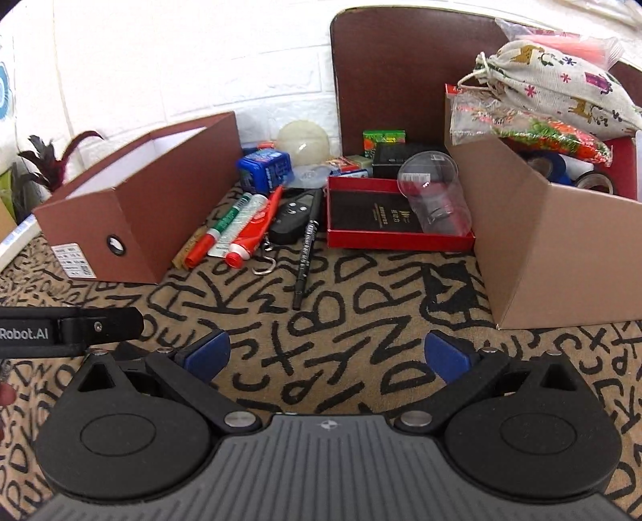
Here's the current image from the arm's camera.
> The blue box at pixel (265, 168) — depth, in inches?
Maybe 14.1 in.
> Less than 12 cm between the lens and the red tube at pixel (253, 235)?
no
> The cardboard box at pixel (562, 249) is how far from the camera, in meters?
Its depth is about 0.139 m.
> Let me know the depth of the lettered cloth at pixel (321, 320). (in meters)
The depth is 0.223 m.
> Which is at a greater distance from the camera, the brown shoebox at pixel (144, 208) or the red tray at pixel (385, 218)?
the red tray
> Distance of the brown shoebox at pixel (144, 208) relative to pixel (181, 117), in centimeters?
I'd say 31.6 cm.
